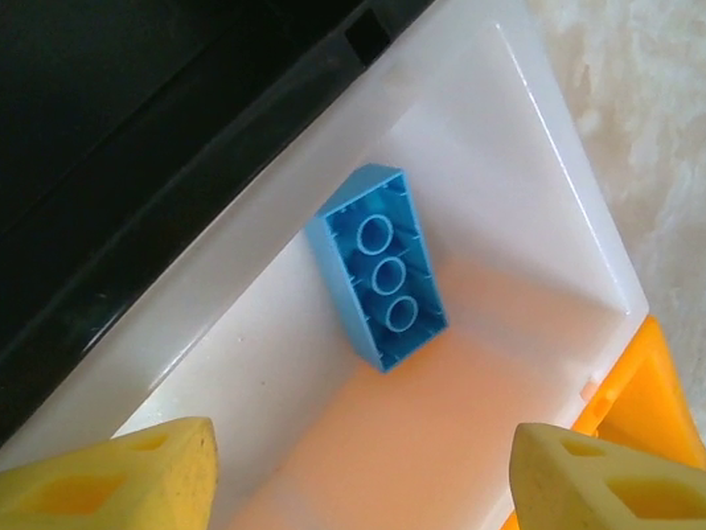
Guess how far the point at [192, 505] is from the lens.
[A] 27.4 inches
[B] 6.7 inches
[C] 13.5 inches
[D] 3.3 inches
D
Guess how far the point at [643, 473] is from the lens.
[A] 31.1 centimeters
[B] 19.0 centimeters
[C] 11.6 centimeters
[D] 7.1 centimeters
D
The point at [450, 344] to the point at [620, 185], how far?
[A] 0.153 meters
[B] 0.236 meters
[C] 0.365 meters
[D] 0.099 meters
A
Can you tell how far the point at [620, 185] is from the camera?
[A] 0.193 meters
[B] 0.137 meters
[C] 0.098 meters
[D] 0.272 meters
D
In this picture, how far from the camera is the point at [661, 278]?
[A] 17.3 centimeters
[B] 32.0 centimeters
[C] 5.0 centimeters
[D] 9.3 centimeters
B
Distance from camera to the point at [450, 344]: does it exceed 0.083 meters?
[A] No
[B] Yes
B
